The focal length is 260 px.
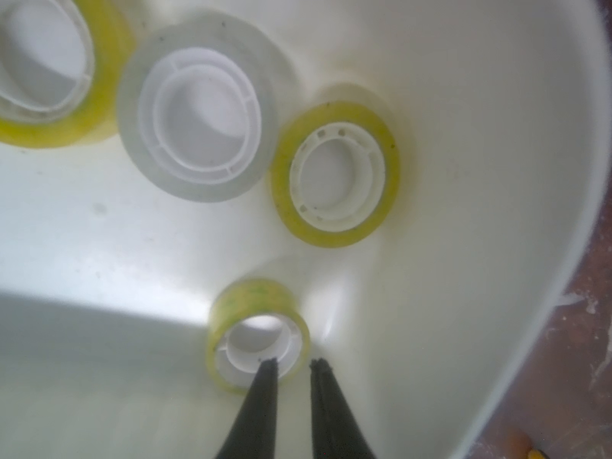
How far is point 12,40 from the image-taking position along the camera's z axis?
0.071 m

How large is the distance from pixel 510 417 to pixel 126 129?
288 mm

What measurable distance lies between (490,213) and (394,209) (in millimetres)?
37

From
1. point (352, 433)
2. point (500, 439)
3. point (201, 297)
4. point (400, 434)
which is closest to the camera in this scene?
point (352, 433)

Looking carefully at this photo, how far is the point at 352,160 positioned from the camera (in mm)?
98

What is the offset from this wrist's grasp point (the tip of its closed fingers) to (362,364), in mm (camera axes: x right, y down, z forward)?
(28, 4, 16)

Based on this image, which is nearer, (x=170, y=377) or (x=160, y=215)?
(x=160, y=215)

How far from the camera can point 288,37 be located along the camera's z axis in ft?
0.301

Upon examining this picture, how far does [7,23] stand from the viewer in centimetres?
7.0

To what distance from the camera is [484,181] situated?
7.4 cm

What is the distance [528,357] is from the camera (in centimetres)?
18.4

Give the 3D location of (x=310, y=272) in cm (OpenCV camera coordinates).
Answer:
(0.2, 1.9, 11.9)

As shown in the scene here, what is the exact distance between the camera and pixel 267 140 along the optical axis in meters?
0.080

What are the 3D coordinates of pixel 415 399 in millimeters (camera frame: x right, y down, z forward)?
(36, 52, 87)

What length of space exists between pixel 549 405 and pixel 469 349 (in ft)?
0.700

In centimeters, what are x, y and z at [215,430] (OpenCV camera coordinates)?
(-4.0, 8.4, 11.4)

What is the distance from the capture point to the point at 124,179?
0.294 feet

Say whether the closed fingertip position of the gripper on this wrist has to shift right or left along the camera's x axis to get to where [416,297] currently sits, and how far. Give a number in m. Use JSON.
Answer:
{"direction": "right", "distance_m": 0.044}

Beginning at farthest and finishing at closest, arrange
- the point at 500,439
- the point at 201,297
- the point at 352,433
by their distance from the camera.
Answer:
the point at 500,439 > the point at 201,297 > the point at 352,433

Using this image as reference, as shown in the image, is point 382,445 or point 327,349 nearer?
point 382,445

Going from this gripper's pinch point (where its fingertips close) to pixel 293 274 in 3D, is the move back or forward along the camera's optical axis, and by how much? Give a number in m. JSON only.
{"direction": "forward", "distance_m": 0.022}

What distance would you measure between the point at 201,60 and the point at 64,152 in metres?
0.057

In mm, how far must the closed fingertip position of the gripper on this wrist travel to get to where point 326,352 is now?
37

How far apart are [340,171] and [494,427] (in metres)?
0.226

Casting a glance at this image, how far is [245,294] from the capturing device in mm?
105

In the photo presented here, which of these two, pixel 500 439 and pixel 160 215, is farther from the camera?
pixel 500 439

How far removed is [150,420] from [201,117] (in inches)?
4.71
